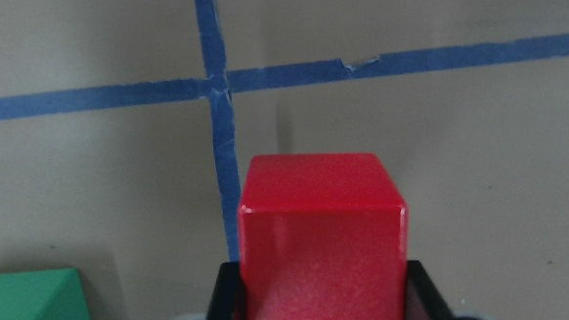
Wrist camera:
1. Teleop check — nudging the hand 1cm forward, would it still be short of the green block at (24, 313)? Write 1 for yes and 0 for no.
1
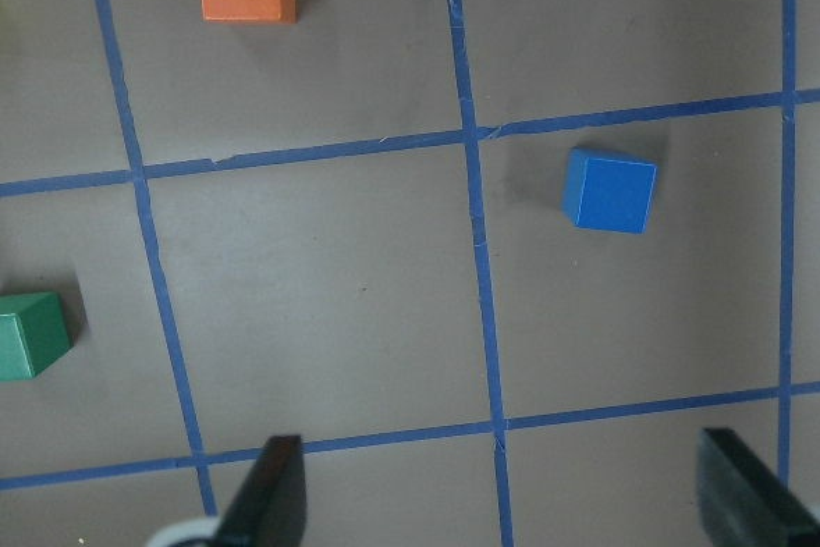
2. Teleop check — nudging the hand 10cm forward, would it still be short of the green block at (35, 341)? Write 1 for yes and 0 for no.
1
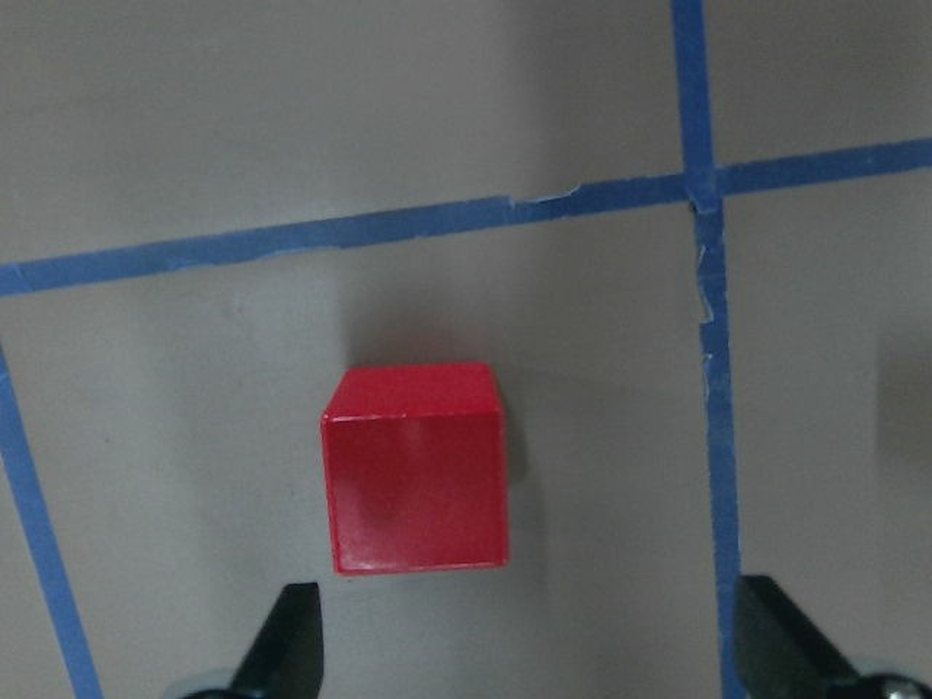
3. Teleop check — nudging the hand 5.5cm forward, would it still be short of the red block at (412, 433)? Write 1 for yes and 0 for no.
0
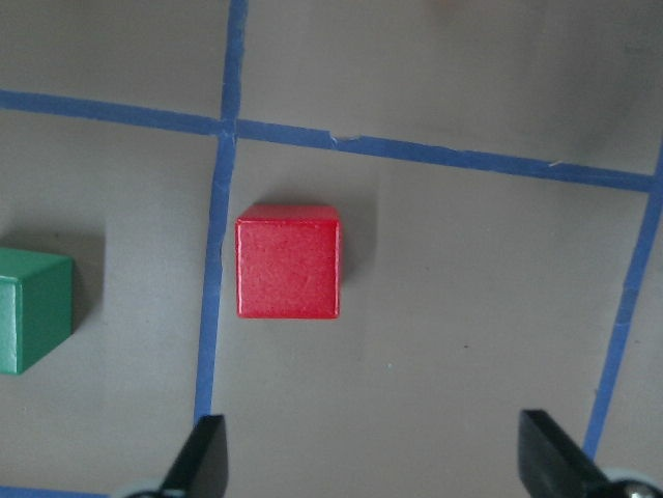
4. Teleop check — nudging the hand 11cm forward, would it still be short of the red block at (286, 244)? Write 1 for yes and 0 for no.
0
